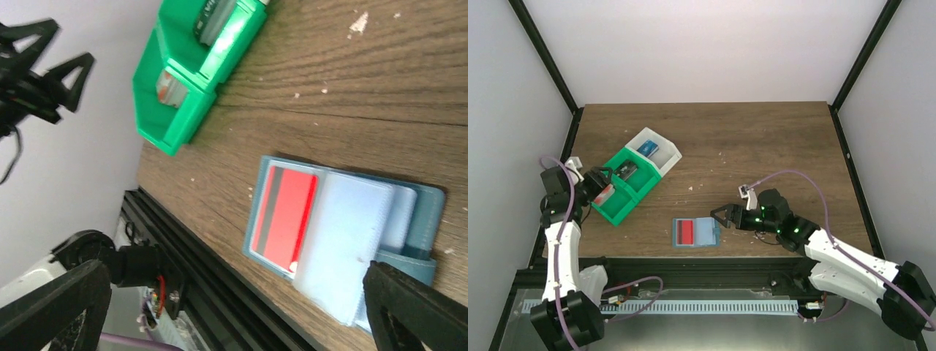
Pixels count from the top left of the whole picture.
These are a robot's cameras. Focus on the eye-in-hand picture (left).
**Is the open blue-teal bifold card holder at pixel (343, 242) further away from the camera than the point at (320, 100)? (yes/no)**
no

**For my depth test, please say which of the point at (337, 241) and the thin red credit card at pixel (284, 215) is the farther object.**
the thin red credit card at pixel (284, 215)

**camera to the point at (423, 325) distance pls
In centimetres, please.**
approx. 6.5 cm

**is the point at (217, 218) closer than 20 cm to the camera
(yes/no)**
no

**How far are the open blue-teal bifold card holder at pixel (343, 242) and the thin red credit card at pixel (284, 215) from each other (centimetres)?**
approx. 6.8 cm

